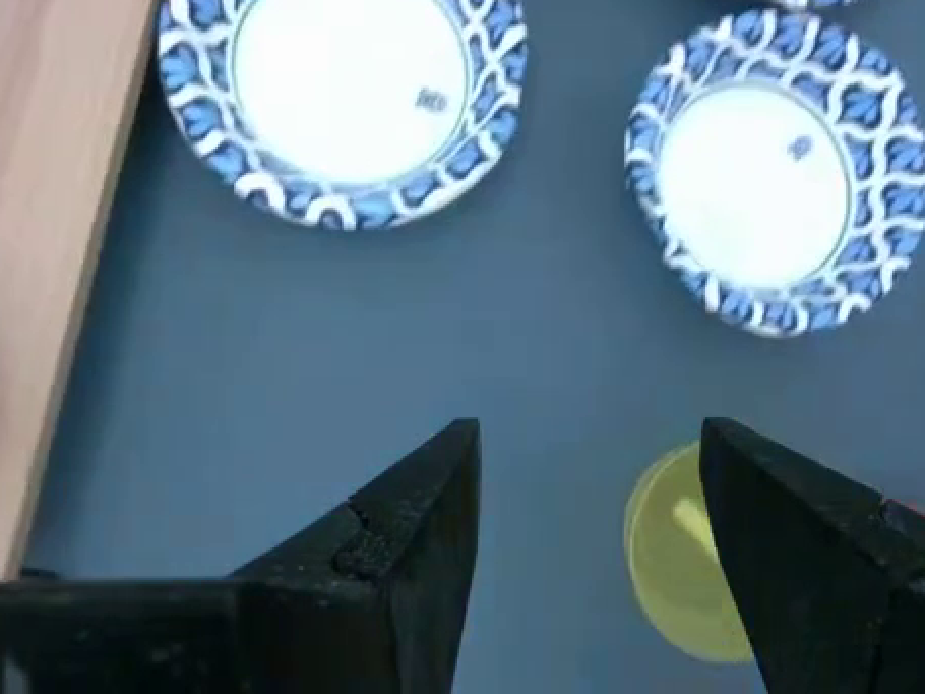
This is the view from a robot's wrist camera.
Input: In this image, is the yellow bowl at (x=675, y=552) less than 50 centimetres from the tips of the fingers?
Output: yes
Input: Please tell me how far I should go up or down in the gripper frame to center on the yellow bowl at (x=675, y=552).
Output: down 20.3 centimetres
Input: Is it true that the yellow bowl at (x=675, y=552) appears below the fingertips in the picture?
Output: yes
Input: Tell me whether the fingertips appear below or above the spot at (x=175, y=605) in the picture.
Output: above
